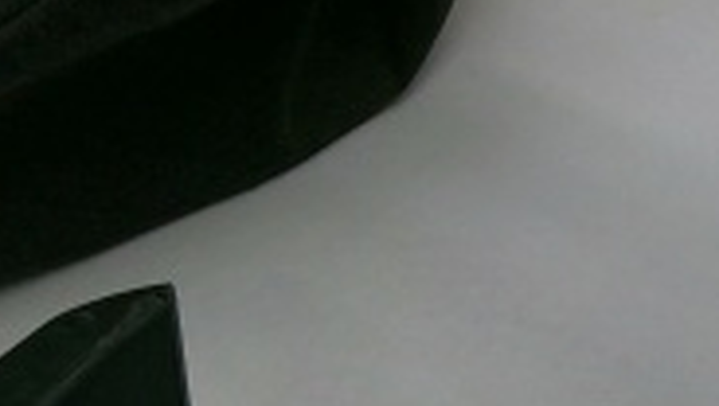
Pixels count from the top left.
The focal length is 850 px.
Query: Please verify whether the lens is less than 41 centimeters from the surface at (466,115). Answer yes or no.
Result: yes
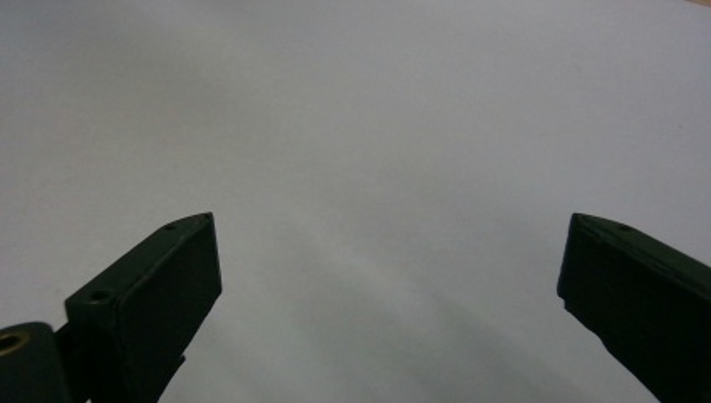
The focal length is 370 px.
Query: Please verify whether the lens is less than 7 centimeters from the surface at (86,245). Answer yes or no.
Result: no
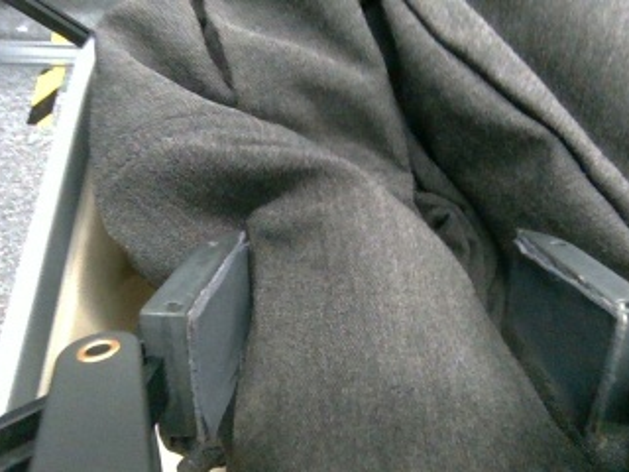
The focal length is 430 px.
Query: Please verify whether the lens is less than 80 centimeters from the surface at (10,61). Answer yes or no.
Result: no
